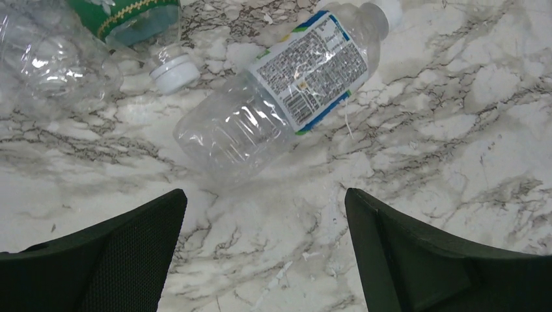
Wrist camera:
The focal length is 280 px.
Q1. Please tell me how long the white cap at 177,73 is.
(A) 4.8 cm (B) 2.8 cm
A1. B

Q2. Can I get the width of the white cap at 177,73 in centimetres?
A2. 1.7 cm.

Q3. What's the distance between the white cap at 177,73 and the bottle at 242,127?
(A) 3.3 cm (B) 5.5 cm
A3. B

